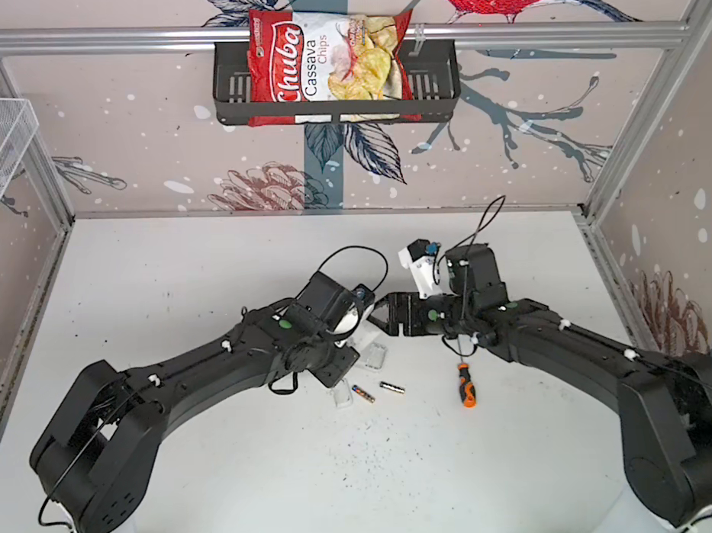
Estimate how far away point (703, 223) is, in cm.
93.0
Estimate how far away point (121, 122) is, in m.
1.099
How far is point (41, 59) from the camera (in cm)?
100.7
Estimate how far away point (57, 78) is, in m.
1.016
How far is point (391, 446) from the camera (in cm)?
89.6
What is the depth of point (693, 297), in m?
0.975
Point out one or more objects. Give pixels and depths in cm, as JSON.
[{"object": "red cassava chips bag", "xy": [294, 55], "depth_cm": 88.5}]
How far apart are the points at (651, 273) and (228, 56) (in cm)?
89.6
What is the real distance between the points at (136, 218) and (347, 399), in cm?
63.0
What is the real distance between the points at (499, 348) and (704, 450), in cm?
23.8
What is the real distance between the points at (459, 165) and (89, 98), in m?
0.766
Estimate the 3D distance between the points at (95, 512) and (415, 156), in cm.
93.9
